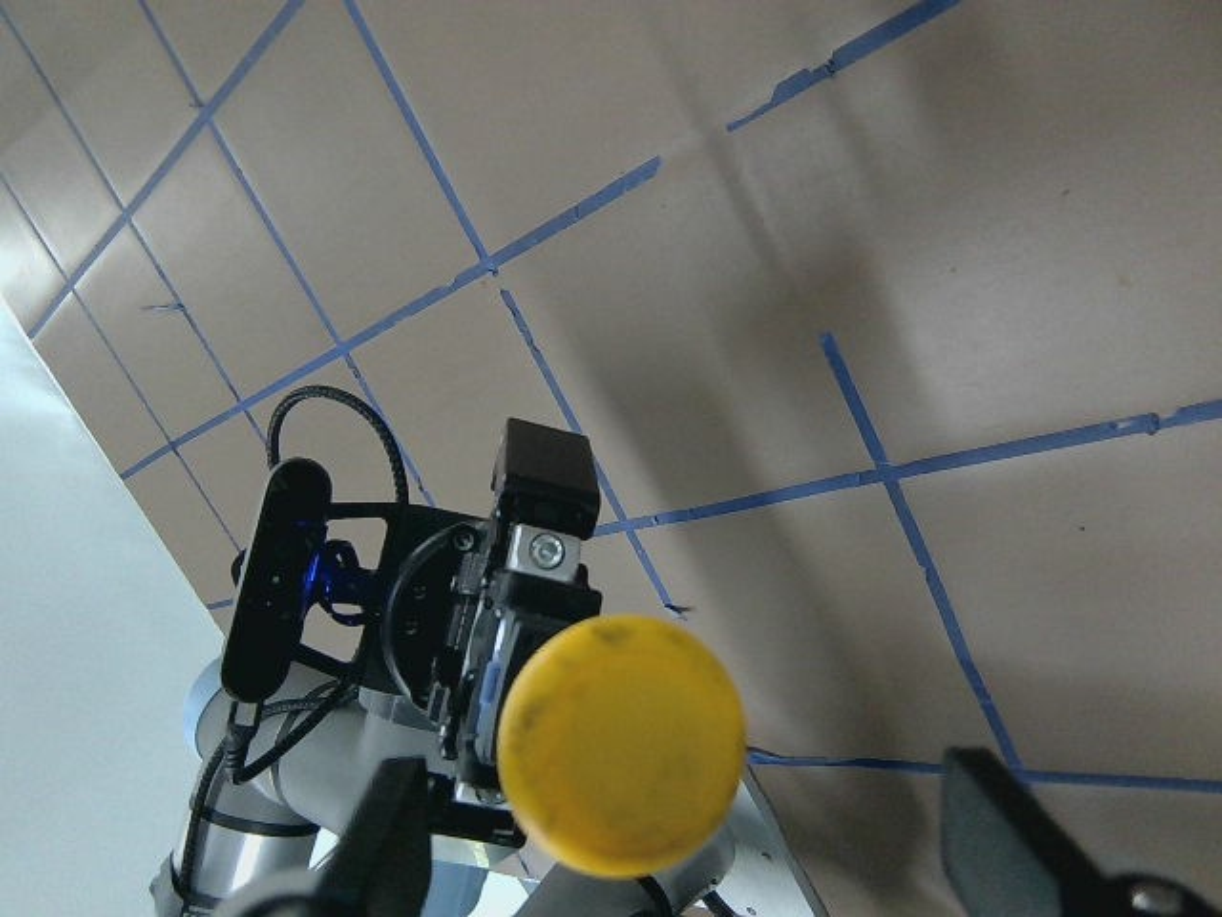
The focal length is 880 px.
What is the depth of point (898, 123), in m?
0.465
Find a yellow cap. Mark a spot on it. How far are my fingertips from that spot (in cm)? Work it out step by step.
Where the fingertips would meet: pixel (681, 785), depth ≈ 16.0 cm
Yellow cap: pixel (621, 740), depth ≈ 15.8 cm
Forward = object depth - fingertip depth = 15.8 - 16.0 = -0.2 cm
Right of the fingertips ≈ -1.1 cm
Down from the fingertips ≈ -0.9 cm
Total distance = sqrt(forward^2 + right^2 + down^2) = sqrt((-0.2)^2 + (-1.1)^2 + (-0.9)^2) = 1.4 cm
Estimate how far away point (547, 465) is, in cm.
25.6
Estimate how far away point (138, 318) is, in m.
1.066
